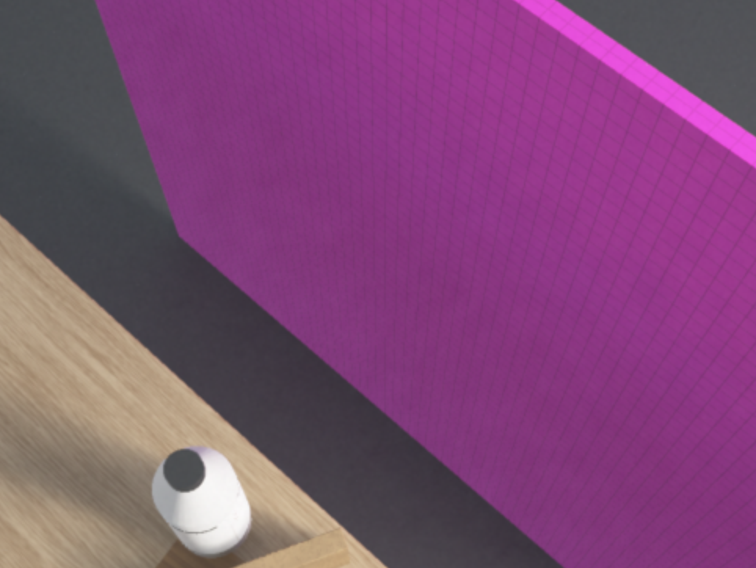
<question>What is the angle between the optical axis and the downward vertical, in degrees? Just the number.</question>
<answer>26</answer>
